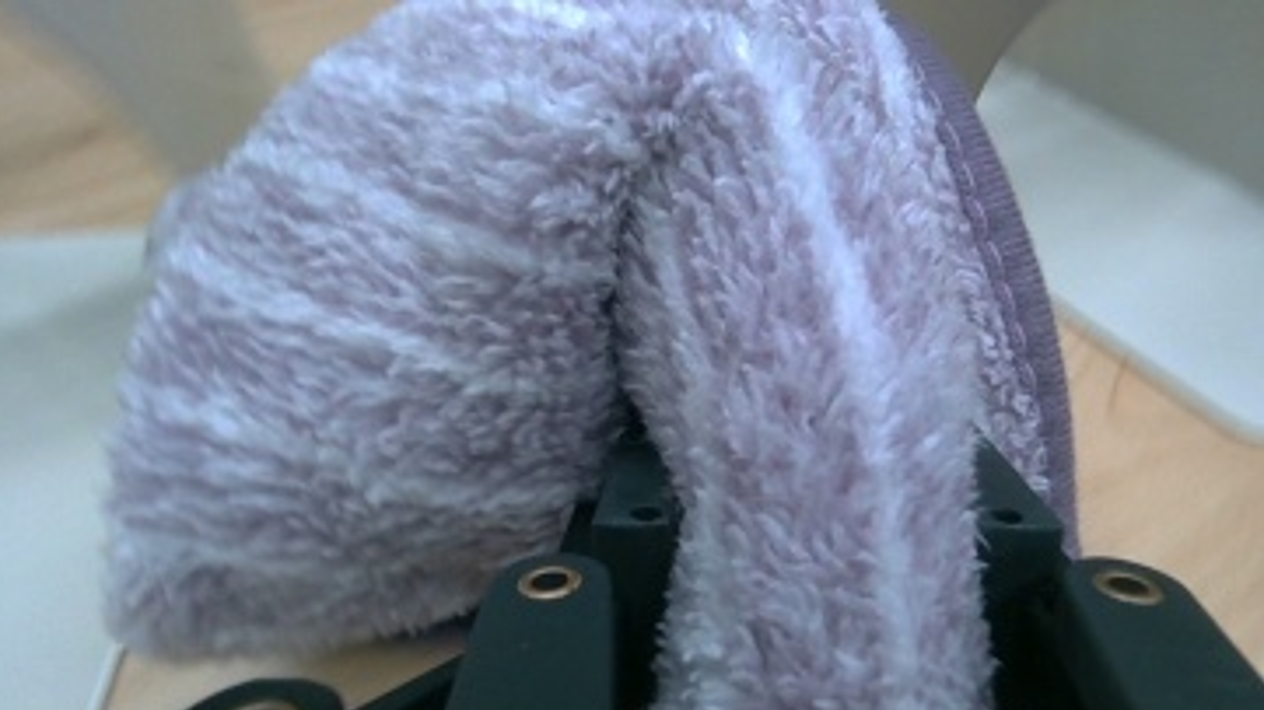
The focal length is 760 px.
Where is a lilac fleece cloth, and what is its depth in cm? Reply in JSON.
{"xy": [565, 204], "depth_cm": 7.9}
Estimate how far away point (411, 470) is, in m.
0.084
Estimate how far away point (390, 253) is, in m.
0.081
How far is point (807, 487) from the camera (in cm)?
6.8
